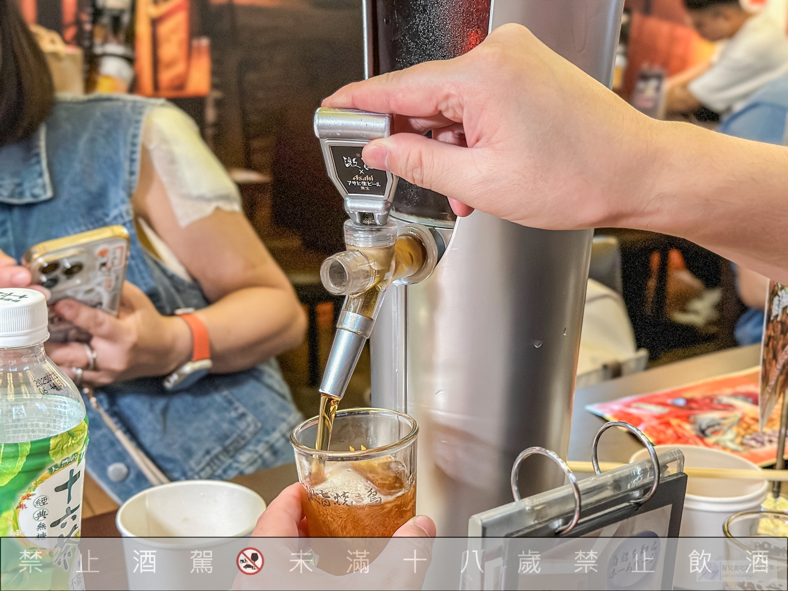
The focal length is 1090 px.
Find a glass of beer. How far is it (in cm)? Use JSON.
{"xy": [358, 473], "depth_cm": 53.4}
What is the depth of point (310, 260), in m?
1.183
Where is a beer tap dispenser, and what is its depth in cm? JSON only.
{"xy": [364, 238], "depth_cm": 53.0}
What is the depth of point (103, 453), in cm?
110.7
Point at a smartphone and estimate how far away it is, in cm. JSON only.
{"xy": [81, 274], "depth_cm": 91.8}
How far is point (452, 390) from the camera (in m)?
0.579
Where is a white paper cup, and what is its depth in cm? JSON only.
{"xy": [713, 491], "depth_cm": 65.0}
